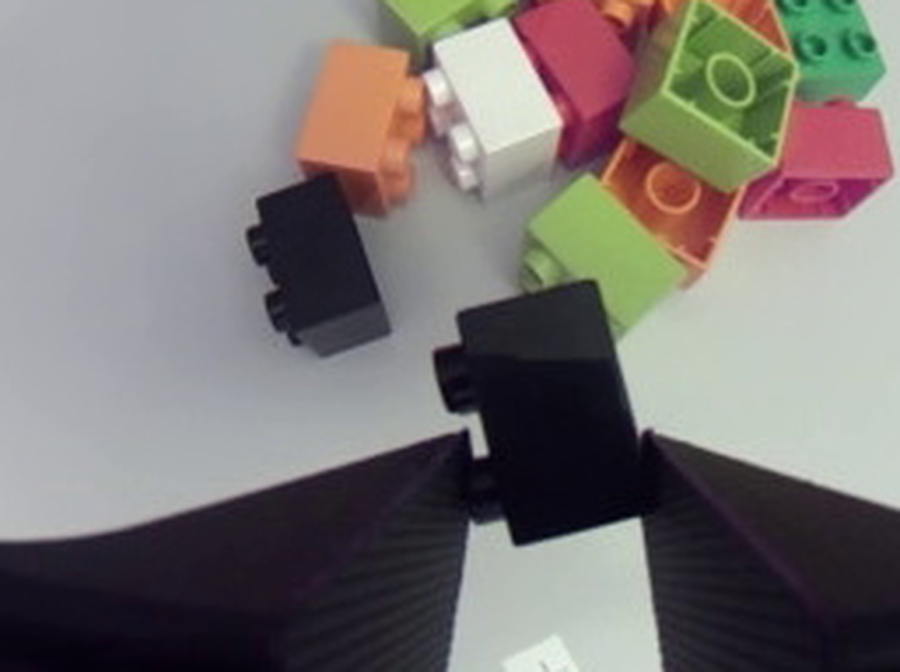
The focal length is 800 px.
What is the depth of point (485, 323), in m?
0.10
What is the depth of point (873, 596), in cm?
4.5
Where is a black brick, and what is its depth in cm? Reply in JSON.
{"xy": [541, 386], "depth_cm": 9.7}
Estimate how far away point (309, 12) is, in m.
0.22
